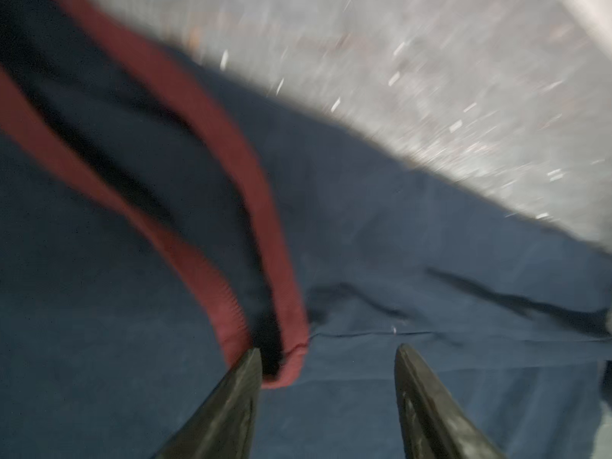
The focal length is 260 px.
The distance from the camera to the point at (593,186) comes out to 292 mm.
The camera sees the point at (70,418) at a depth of 130 mm.
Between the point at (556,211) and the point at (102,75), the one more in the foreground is the point at (102,75).
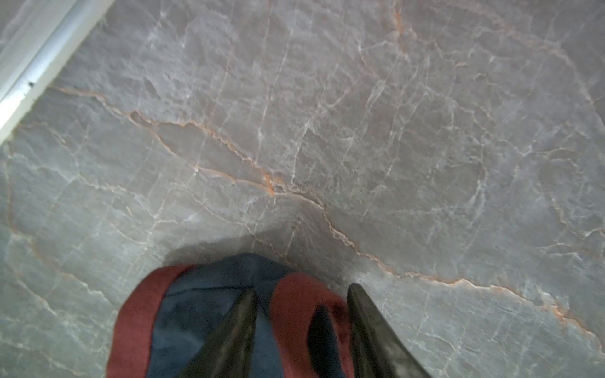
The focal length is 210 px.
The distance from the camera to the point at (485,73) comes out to 97 mm.
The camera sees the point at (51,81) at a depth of 95 mm.
